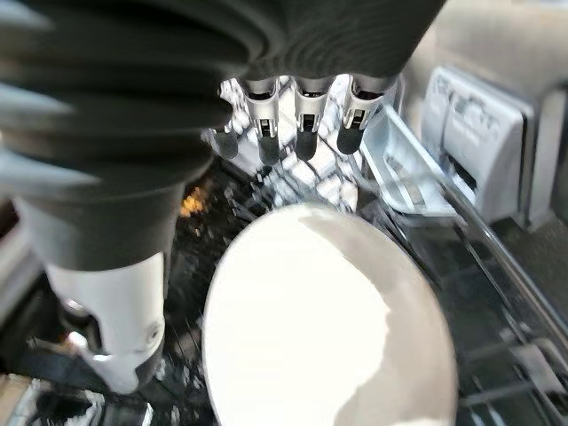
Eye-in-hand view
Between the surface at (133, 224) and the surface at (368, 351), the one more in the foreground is the surface at (133, 224).
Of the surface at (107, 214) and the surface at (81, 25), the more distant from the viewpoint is the surface at (107, 214).
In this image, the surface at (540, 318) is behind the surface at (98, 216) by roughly 8.0 centimeters.
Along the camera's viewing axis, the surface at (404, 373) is 14.5 centimeters out.
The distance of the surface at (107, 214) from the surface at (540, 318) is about 19.7 centimeters.
